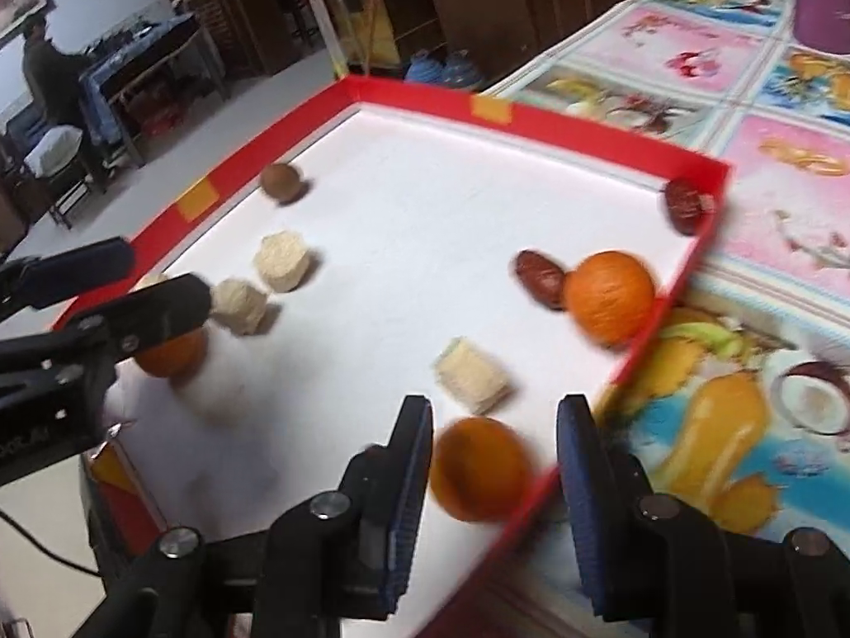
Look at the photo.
- gripper opening for the orange at pixel (609, 290) (inches): 1.2
- deeper object, the orange at pixel (609, 290) vs the purple flask: purple flask
